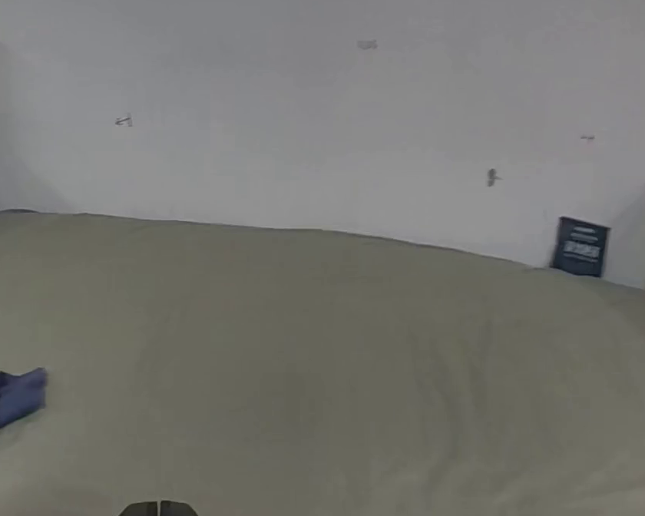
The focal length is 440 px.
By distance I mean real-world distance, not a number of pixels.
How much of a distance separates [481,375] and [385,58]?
79.3 centimetres

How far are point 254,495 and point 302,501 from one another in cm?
3.8

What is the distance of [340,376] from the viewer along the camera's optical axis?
0.477 m

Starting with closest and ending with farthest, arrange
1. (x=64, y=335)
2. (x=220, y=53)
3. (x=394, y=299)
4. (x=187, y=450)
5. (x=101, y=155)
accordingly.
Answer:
(x=187, y=450)
(x=64, y=335)
(x=394, y=299)
(x=220, y=53)
(x=101, y=155)

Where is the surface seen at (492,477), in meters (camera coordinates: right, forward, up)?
(0.170, 0.359, -0.186)

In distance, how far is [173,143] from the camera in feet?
3.625

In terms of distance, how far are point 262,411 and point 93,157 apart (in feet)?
3.384

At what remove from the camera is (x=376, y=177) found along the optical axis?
1.111 metres

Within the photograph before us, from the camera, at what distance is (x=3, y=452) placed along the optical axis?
0.274m

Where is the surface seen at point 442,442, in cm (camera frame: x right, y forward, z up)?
(12.5, 39.5, -16.7)

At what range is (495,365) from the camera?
54.6cm

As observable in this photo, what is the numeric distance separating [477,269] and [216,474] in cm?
75.7

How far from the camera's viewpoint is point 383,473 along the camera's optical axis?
13.70 inches

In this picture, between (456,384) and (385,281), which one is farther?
(385,281)

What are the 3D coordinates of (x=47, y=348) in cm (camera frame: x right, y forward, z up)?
(-32.2, 43.6, -10.5)

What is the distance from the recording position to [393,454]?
1.217 ft

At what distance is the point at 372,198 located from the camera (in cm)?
112.6

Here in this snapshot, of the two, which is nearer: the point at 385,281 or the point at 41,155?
the point at 385,281

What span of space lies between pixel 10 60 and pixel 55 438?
4.175ft

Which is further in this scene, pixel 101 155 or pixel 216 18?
pixel 101 155

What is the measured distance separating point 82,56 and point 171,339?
98.0 cm

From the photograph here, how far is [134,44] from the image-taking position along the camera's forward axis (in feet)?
3.351

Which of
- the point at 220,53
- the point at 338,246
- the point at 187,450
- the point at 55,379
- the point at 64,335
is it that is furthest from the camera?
the point at 220,53
